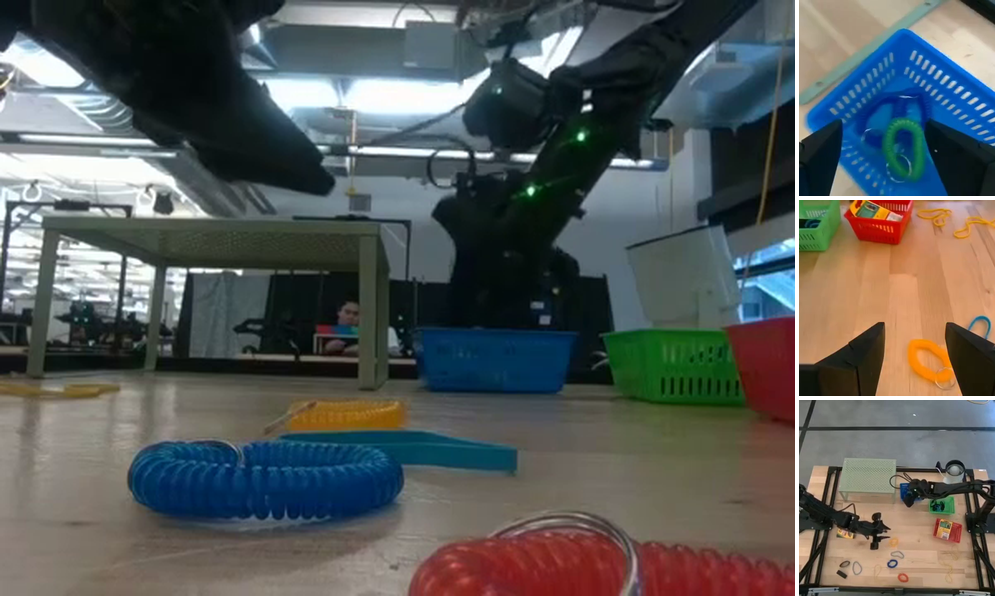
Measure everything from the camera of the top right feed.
* **the green coil at x=902, y=147 distance from lens (mm):** 170
* **pixel x=867, y=95 distance from lens (mm):** 171
* **nearer the camera, pixel x=906, y=117 or pixel x=822, y=149:** pixel x=822, y=149
* **larger camera distance pixel x=807, y=120 or pixel x=856, y=20:** pixel x=856, y=20
* **pixel x=883, y=32 depth from viewpoint (mm):** 220
* **pixel x=959, y=144 depth estimate (mm):** 79
